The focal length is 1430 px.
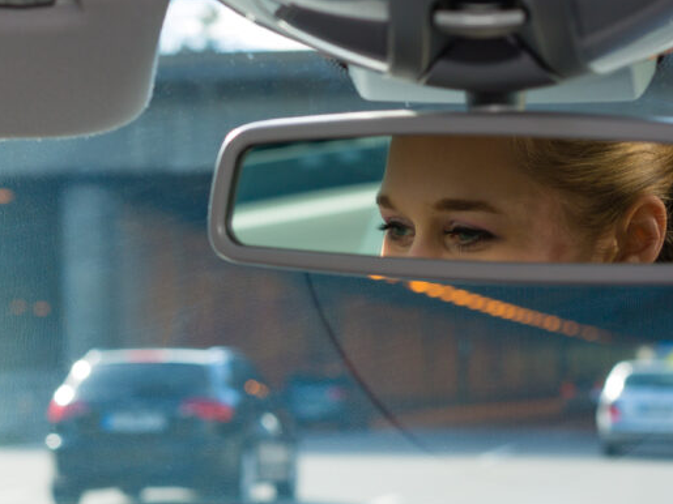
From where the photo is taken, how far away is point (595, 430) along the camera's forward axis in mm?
20606

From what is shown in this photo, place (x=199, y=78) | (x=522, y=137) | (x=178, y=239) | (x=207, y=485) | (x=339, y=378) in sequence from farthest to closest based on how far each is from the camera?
(x=339, y=378), (x=207, y=485), (x=178, y=239), (x=199, y=78), (x=522, y=137)

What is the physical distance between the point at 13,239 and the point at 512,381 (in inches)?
675

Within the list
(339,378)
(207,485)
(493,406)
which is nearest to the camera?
(207,485)

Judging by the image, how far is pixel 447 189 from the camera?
2.53m

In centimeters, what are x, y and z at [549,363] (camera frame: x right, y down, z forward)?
(313, 166, 2135)

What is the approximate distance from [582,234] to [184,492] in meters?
5.49

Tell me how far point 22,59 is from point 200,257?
1.99 meters

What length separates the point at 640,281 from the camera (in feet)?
7.53

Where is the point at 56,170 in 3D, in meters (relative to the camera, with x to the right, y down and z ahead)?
(-0.82, -0.24, 4.16)

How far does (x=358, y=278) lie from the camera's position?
9.78 ft

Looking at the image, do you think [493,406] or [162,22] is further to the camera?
[493,406]

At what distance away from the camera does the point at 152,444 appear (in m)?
9.80

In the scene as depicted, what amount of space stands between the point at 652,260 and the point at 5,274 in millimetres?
2465

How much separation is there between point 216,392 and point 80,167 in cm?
653

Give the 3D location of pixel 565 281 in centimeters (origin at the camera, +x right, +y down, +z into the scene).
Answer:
(36, 5, 227)

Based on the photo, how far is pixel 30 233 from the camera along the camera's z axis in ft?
14.0

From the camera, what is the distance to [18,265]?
4.39 meters

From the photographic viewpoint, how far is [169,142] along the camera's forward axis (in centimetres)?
389

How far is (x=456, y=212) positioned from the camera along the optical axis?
2.53 meters

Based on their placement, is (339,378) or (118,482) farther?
(339,378)

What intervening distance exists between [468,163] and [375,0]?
0.66m

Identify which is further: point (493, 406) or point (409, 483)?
point (493, 406)
